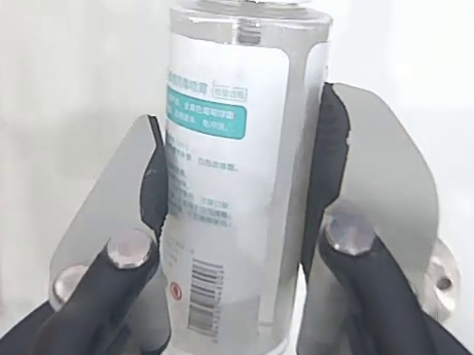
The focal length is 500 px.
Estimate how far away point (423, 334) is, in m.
0.069
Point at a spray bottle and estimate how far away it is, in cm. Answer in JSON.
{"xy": [248, 55], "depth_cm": 10.0}
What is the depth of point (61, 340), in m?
0.069
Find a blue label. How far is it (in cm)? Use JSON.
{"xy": [216, 118], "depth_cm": 10.5}
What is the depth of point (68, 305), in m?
0.076
